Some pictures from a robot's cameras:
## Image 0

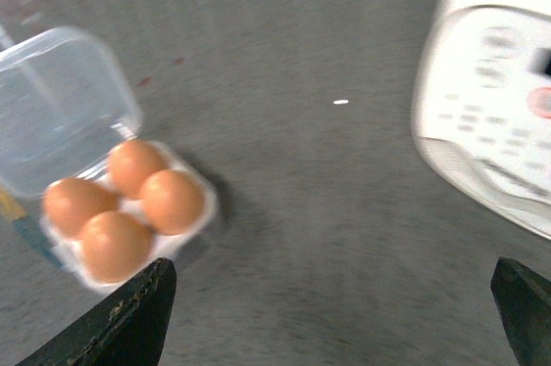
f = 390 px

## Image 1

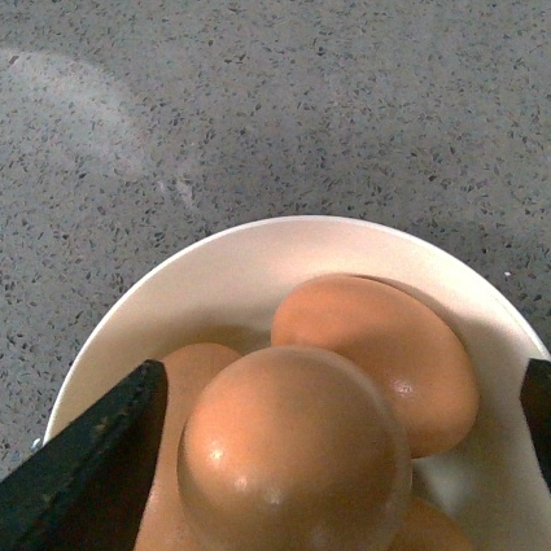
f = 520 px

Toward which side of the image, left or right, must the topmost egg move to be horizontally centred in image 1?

Left

